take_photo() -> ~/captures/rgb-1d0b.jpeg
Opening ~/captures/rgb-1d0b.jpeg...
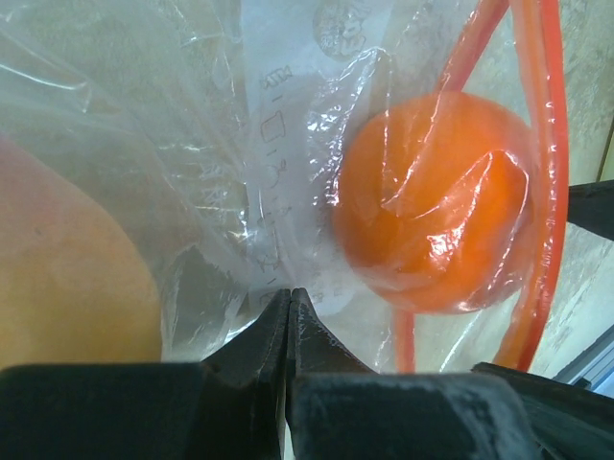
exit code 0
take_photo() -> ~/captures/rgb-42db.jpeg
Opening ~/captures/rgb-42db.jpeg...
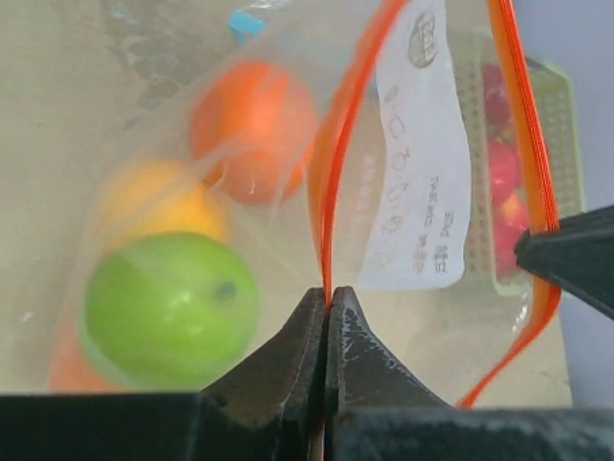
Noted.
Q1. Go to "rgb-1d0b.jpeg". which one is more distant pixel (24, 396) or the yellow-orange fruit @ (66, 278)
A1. The yellow-orange fruit @ (66, 278)

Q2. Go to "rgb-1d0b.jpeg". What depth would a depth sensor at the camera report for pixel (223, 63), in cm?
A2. 11.1 centimetres

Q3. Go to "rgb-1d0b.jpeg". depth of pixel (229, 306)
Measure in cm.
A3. 14.2 centimetres

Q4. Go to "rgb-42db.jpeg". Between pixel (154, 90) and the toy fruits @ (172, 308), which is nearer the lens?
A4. The toy fruits @ (172, 308)

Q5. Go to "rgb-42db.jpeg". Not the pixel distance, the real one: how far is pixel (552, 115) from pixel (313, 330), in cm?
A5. 67.6 centimetres

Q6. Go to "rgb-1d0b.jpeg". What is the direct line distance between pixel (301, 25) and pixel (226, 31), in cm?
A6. 2.6 centimetres

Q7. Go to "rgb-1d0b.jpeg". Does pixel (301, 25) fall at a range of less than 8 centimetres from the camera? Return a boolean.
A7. False

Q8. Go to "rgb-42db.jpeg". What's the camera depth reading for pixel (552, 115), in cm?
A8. 67.6 centimetres

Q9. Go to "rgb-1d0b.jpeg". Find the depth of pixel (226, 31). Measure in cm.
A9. 10.9 centimetres

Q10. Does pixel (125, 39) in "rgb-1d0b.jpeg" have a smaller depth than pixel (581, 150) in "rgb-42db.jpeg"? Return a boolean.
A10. True

